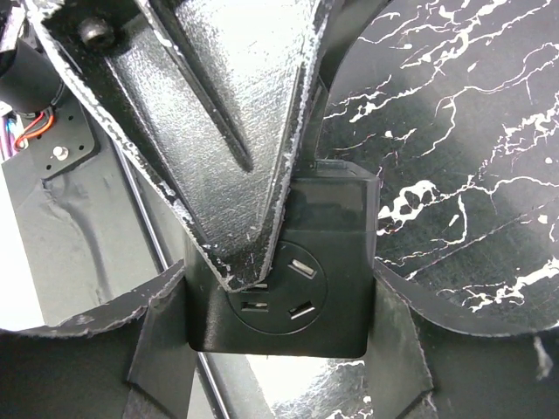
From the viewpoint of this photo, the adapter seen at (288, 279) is 0.10 m away.
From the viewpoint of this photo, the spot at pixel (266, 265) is 0.09 m away.
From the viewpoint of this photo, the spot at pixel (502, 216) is 0.27 m away.
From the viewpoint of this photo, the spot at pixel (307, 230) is 0.10 m away.
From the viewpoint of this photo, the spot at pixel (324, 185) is 0.10 m away.
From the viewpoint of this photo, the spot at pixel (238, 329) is 0.11 m away.
